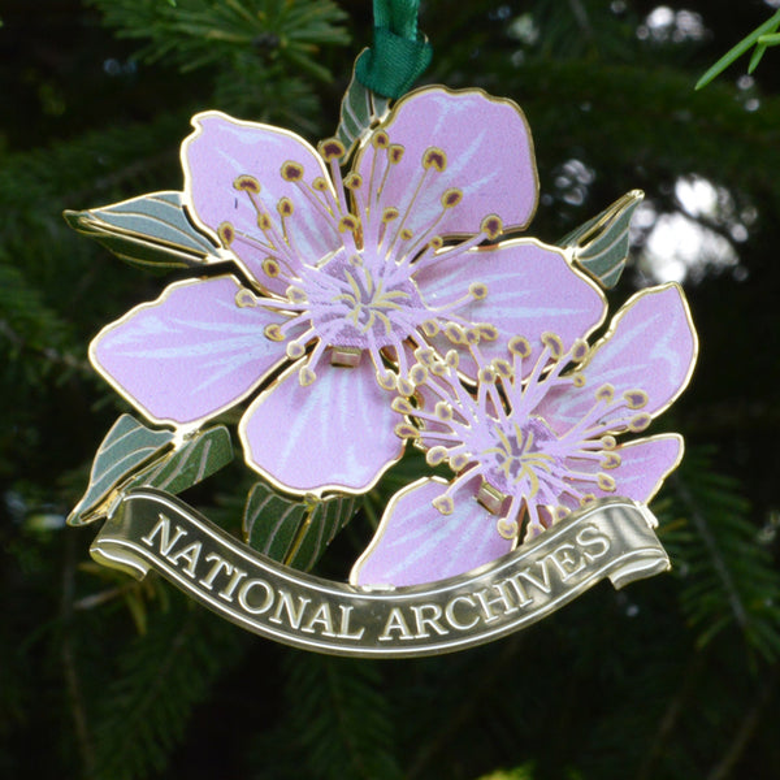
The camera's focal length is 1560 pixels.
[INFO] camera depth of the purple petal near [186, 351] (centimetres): 18
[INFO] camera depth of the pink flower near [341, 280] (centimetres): 18
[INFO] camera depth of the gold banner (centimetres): 18
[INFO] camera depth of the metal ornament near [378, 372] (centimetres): 18
